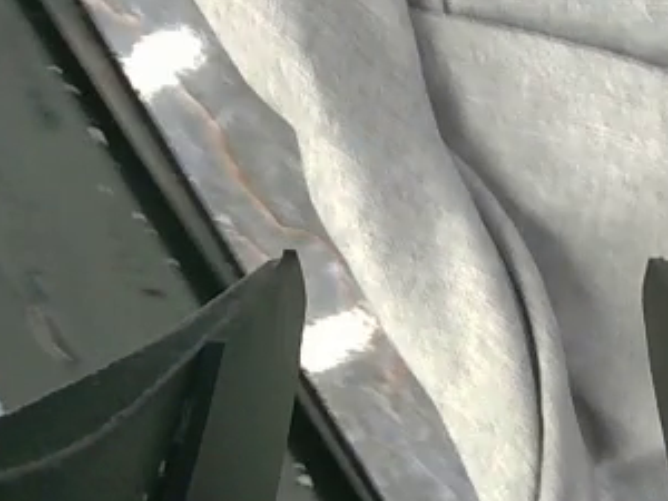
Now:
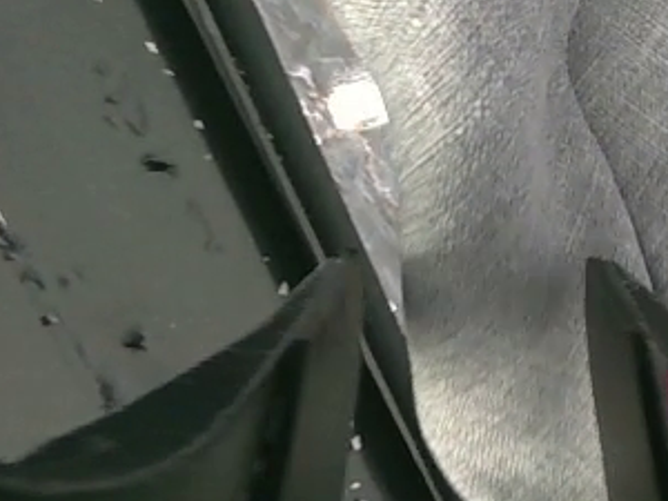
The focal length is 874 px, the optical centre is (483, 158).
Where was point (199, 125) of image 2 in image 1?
[173, 262]
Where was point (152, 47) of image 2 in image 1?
[141, 216]
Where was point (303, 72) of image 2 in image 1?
[225, 217]
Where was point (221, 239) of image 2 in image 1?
hidden
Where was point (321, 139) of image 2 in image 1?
[243, 259]
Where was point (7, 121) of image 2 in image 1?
[66, 276]
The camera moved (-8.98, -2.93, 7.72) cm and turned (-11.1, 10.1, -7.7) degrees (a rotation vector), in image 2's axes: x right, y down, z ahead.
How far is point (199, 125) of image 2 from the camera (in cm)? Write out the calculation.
In image 1: (173, 262)
Lens distortion: small
Corrected for the turn = (173, 262) rotated by (11.1, -10.1, 7.7) degrees = (-15, 37)
Disparity in x = -15 − 199 = -214 px
Pixels from centre = -15 − 483 = -498 px
Depth = (focal length × move right − pixels from centre × move ahead) ÷ disparity = (874 × (-8.98) − (-498) × 7.72) ÷ (-214) = (-7848.52 − (-3844.56)) ÷ (-214) = -4003.96 ÷ (-214) = 18.7 cm
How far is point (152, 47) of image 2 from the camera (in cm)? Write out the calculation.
In image 1: (141, 216)
Lens distortion: small
Corrected for the turn = (141, 216) rotated by (11.1, -10.1, 7.7) degrees = (-51, -19)
Disparity in x = -51 − 152 = -203 px
Pixels from centre = -51 − 483 = -534 px
Depth = (focal length × move right − pixels from centre × move ahead) ÷ disparity = (874 × (-8.98) − (-534) × 7.72) ÷ (-203) = (-7848.52 − (-4122.48)) ÷ (-203) = -3726.04 ÷ (-203) = 18.4 cm
